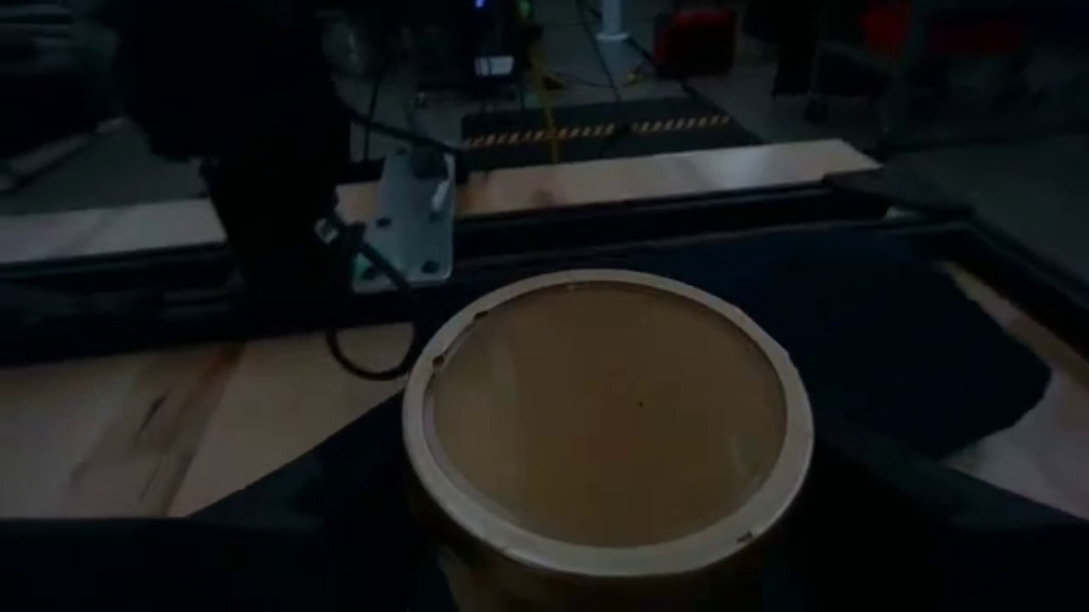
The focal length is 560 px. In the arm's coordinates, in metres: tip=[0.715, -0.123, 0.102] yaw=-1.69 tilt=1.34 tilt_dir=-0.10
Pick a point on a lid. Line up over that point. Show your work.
Lid: at (610, 417)
Going straight down, the gripper lands at: (603, 402)
Offset right in the image: about 0.001 m
Offset up in the image: about -0.014 m
Image right, in the arm's axes = (cos(yaw), sin(yaw)) = (cos(-1.69), sin(-1.69)) = (-0.119, -0.993)
Image up, in the arm's axes = (-sin(yaw), cos(yaw)) = (0.993, -0.119)
Move = offset right * image right + offset up * image up = 0.001 * (-0.119, -0.993) + (-0.014) * (0.993, -0.119) = (-0.014, 0.001) m
Target = tip + move = (0.715, -0.123) + (-0.014, 0.001) = (0.701, -0.122) m
Distance to move = sqrt((-0.014)^2 + 0.001^2) = 0.014 m
Already lined up (within 0.02 m)? 0.014 < 0.02, so yes
